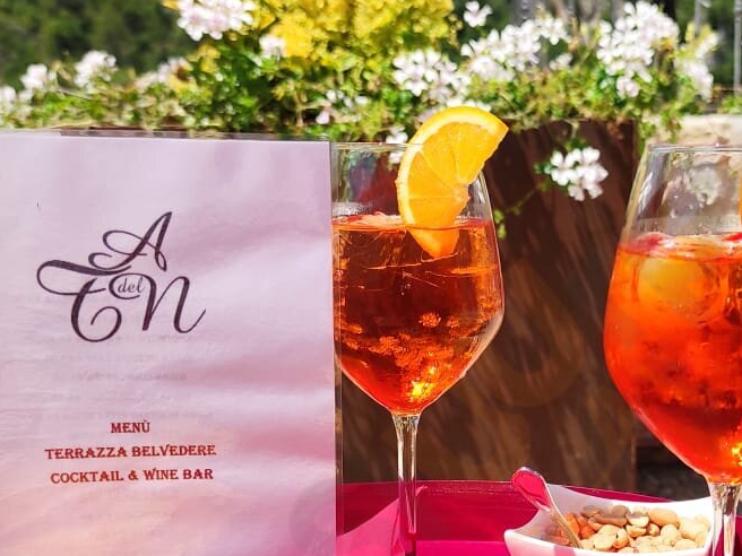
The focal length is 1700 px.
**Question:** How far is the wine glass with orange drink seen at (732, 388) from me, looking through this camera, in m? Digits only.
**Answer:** 0.624

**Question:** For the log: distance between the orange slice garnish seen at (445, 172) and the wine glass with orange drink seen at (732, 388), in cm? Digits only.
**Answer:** 14.7

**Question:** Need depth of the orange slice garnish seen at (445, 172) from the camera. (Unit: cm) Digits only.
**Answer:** 67.6

